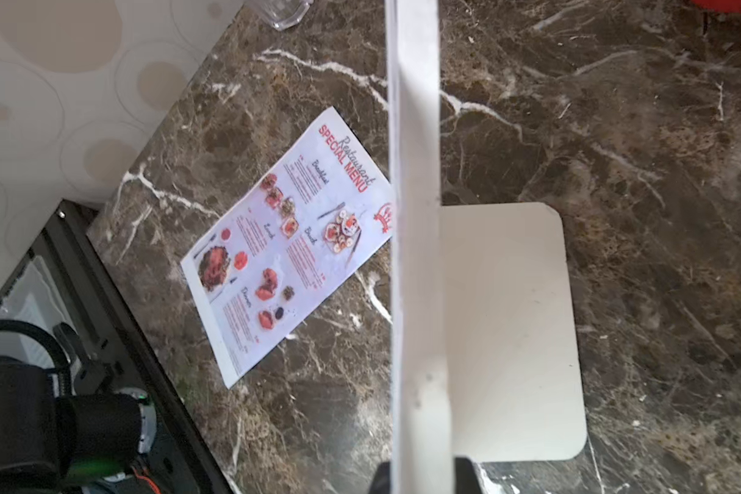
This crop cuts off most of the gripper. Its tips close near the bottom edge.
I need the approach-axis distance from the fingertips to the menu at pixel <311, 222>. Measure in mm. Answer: 264
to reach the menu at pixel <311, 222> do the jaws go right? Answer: no
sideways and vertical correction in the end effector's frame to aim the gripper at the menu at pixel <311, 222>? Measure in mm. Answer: 101 to the left, 51 down
